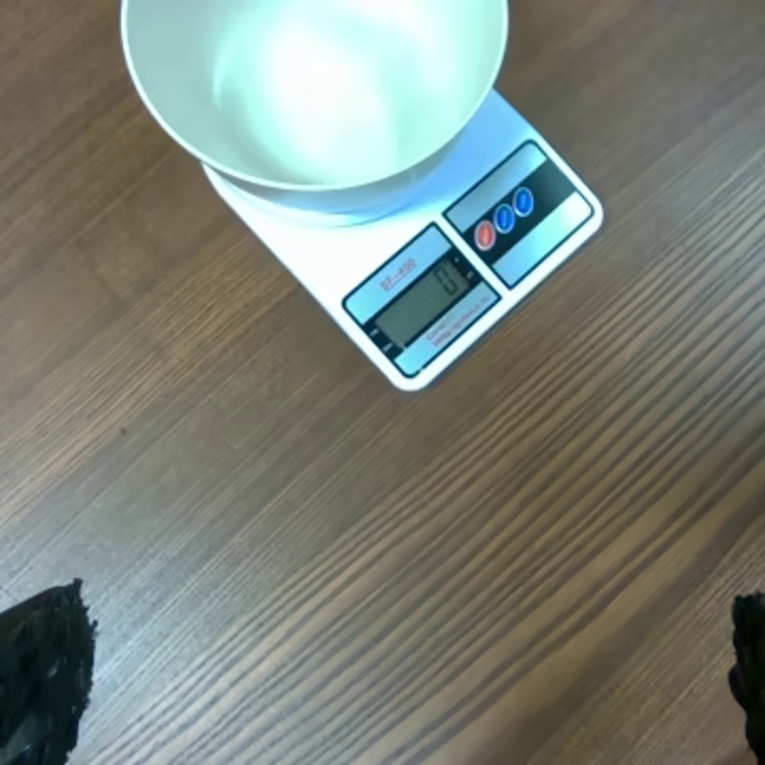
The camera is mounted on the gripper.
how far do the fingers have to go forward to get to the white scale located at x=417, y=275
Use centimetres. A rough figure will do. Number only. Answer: 28
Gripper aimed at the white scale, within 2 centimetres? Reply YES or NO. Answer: NO
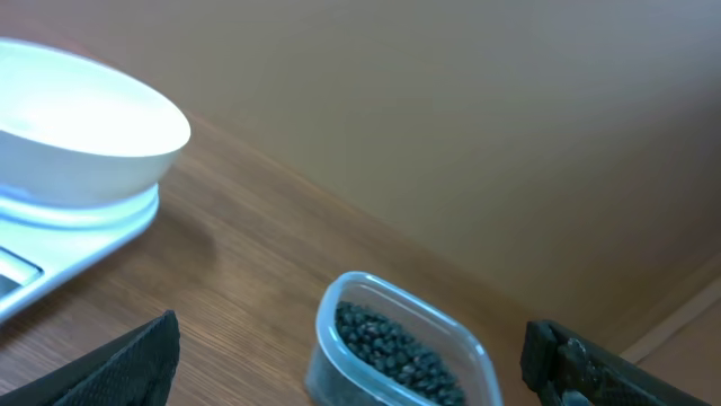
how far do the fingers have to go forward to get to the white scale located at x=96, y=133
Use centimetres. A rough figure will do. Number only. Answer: 27
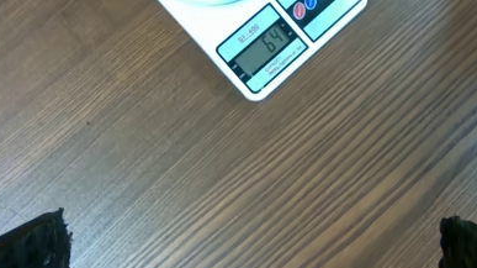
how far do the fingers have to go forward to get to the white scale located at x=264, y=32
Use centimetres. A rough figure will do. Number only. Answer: 28
